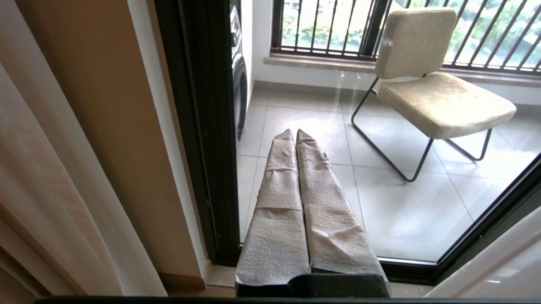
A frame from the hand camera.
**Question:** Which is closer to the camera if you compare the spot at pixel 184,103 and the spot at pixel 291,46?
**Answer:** The spot at pixel 184,103.

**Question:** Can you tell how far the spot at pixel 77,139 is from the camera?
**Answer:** 0.521 meters.

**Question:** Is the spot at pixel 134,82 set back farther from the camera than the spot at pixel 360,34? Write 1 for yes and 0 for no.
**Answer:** 0

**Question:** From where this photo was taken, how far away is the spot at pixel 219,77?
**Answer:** 0.637 meters.

